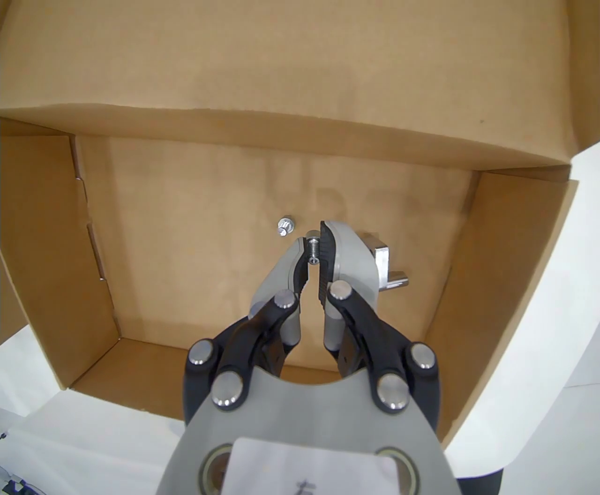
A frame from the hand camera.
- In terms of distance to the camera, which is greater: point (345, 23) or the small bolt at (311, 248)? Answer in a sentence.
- Checking point (345, 23) against the small bolt at (311, 248), the farther from the camera turns out to be the small bolt at (311, 248).
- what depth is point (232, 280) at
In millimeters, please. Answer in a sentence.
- From the viewpoint of this photo, point (232, 280) is 189 mm away.
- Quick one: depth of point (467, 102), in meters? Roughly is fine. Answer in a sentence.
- From the lens, point (467, 102) is about 0.09 m away.
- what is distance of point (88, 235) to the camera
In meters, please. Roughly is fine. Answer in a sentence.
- The estimated depth of point (88, 235) from the camera is 0.17 m.
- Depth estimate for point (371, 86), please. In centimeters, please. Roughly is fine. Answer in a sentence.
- The distance from the camera to point (371, 86) is 9 cm.
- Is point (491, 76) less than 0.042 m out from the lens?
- Nope.
